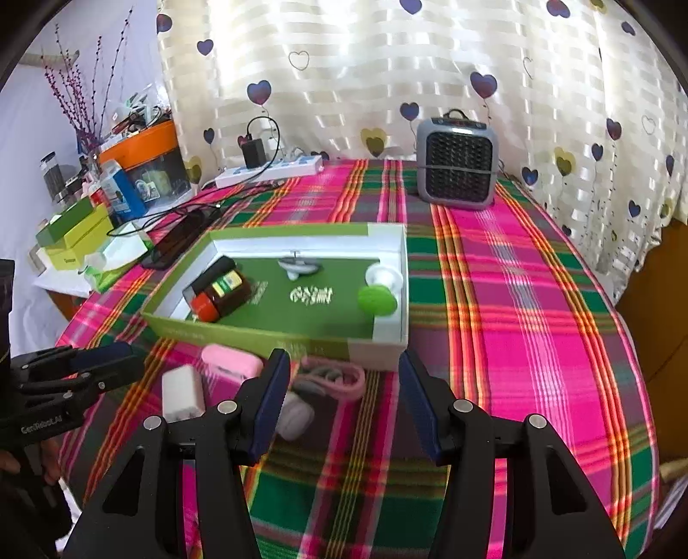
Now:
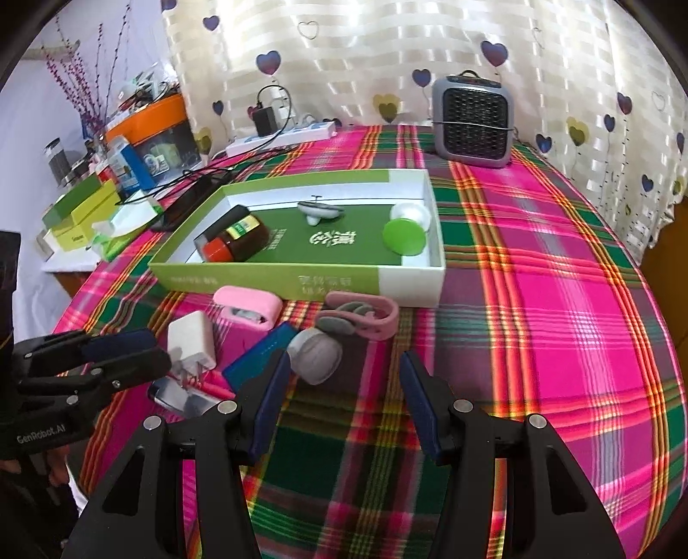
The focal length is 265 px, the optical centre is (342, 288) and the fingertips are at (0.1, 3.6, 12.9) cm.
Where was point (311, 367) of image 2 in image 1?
[287, 426]
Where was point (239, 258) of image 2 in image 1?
[224, 313]
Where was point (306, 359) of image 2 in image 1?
[282, 422]
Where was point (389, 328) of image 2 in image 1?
[357, 392]
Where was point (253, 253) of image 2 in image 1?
[236, 306]
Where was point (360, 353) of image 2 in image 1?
[330, 414]
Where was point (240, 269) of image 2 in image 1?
[224, 332]
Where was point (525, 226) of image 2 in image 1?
[500, 278]
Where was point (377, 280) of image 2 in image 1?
[346, 349]
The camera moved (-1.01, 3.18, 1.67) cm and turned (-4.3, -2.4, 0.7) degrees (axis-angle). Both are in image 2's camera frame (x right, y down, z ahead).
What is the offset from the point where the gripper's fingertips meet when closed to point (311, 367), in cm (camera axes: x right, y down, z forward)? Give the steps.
In image 1: (287, 426)
Lens distortion: too large to triangulate
Depth ≈ 12.7 cm
Right of the camera = (x - centre x) * depth / focal length = (311 - 342) * 12.7 / 265 = -1.5 cm
Down from the camera = (y - centre y) * depth / focal length = (367 - 288) * 12.7 / 265 = 3.8 cm
Offset = (right, down, depth) - fingertips = (-1.5, 3.8, 12.7) - (0.1, 3.6, 12.9) = (-1.6, 0.2, -0.2) cm
Would the fingertips close on that exact spot? yes
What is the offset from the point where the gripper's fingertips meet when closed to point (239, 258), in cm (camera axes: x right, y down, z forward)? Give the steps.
In image 1: (224, 313)
Lens distortion: too large to triangulate
Depth ≈ 21.1 cm
Right of the camera ≈ -8.7 cm
Down from the camera ≈ -2.5 cm
Offset = (right, down, depth) - fingertips = (-8.7, -2.5, 21.1) - (0.1, 3.6, 12.9) = (-8.8, -6.1, 8.2) cm
Would the fingertips close on that exact spot? no
